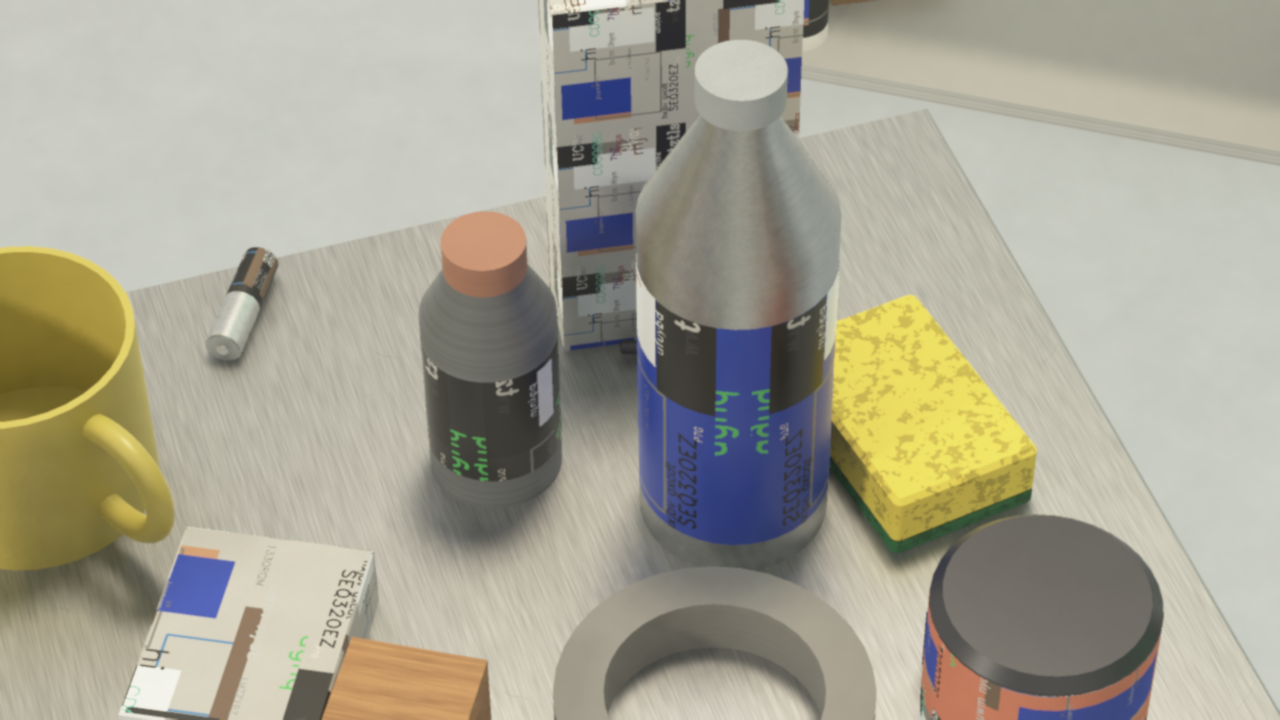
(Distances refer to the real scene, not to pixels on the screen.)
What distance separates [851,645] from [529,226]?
0.264 meters

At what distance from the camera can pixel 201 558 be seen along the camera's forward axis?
1.141 metres

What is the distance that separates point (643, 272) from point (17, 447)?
9.03 inches

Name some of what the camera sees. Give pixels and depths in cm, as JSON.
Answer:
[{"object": "bottle", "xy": [490, 366], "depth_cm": 114.0}, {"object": "battery", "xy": [242, 304], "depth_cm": 125.0}]

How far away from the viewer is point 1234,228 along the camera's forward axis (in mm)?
2664

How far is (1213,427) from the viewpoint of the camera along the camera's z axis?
2.510 meters

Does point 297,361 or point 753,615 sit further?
point 297,361

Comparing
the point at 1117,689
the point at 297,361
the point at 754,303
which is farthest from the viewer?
the point at 297,361

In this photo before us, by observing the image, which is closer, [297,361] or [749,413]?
[749,413]

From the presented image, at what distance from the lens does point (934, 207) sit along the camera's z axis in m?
1.304

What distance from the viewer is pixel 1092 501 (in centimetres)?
119.4

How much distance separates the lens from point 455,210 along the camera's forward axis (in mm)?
2687

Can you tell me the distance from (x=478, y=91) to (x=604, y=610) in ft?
5.564

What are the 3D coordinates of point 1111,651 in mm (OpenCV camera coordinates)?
(146, 91, 1005)

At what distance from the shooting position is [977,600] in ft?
3.345

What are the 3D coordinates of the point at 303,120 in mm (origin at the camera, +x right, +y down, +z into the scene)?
(-288, -205, 2766)

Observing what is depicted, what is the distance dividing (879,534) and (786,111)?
0.518ft

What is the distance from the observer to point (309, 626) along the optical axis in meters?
1.119
